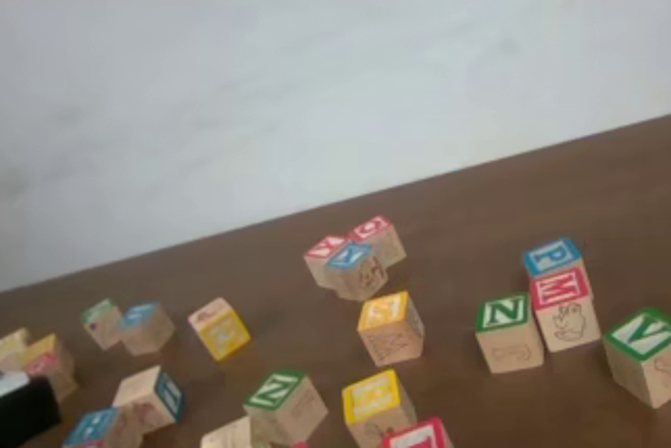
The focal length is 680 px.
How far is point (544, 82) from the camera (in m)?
0.59
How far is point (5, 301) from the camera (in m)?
0.82
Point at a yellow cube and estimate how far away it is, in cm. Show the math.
Position in the image: (219, 328)
Edges: (206, 307), (235, 351)
Span in pixels = √((235 − 206)² + (351 − 307)²) = 53 px
Real span ≈ 3.9 cm
Distance = focal length × real span ÷ span in pixels = 680 × 3.9 ÷ 53 = 50.0 cm
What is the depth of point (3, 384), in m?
0.30
